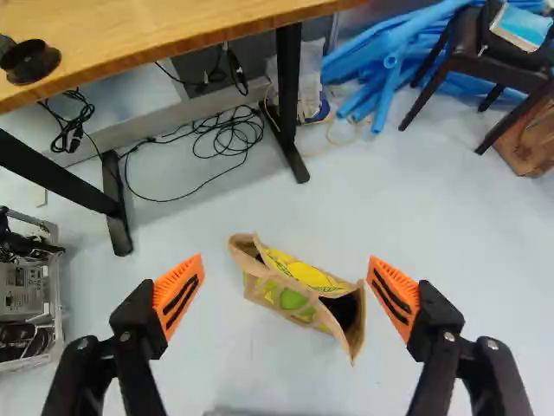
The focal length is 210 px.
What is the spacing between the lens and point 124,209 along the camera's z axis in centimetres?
97.0

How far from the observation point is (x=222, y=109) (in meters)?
1.193

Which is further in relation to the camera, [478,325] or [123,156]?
[123,156]

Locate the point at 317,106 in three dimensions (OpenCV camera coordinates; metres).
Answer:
(0.169, -0.575, 1.086)

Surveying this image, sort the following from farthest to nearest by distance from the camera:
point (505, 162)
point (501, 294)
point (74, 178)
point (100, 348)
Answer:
point (505, 162), point (501, 294), point (74, 178), point (100, 348)

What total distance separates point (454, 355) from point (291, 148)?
3.449ft

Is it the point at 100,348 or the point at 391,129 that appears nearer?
the point at 100,348

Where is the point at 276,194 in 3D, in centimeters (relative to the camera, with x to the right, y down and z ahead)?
(-4.1, -10.6, 102.2)

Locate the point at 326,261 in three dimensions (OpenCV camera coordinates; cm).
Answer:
(18.3, 19.7, 90.6)

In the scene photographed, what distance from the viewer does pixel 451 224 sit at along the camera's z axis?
965mm

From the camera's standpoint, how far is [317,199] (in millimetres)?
1013

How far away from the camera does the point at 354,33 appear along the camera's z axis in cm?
115.8

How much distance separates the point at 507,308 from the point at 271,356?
976 mm

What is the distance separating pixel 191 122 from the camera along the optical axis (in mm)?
1181

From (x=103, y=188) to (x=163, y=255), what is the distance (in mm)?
451

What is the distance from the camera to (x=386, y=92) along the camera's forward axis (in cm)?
104.6

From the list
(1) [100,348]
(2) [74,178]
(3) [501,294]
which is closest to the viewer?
(1) [100,348]

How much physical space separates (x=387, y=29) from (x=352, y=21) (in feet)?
0.652

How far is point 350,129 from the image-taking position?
1166 millimetres

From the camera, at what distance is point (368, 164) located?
1.084m

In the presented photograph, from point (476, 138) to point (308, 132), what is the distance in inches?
37.04

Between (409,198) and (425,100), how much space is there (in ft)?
1.510
